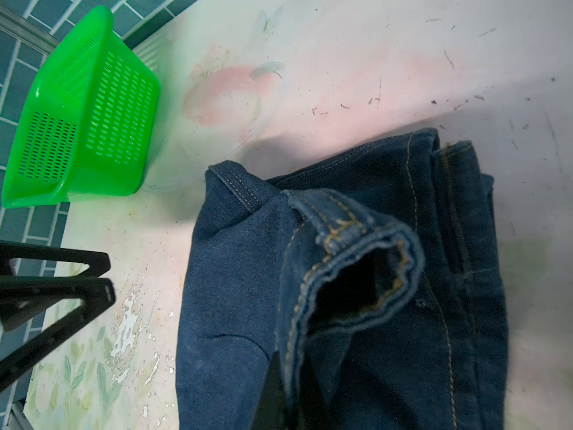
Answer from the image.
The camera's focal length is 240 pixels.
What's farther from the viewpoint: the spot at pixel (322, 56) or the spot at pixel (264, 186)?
The spot at pixel (322, 56)

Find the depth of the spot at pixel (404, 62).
20.0 cm

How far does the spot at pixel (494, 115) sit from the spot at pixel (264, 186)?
15.8 cm

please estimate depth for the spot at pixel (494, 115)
16.0 cm

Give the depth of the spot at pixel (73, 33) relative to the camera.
39.2 cm

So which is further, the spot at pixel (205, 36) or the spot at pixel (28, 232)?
The spot at pixel (28, 232)

